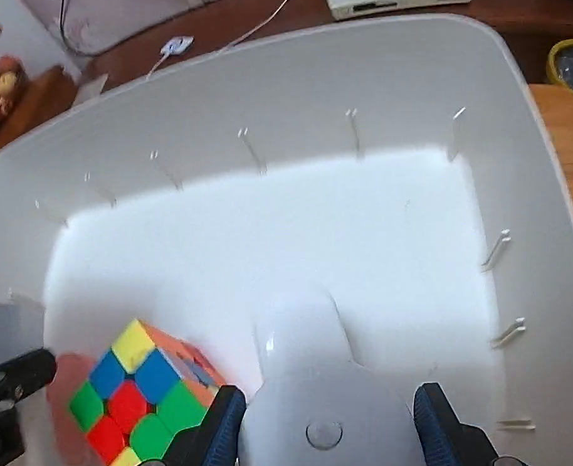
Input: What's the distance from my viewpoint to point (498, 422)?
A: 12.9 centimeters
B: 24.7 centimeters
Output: A: 12.9 centimeters
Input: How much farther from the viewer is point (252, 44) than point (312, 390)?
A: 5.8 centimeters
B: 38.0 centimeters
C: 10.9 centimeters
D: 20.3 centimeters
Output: A: 5.8 centimeters
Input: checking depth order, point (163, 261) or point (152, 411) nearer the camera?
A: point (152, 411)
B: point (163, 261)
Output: A: point (152, 411)
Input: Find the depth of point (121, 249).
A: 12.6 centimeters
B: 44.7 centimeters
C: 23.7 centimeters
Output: C: 23.7 centimeters
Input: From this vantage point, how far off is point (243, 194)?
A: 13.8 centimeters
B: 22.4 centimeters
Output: B: 22.4 centimeters
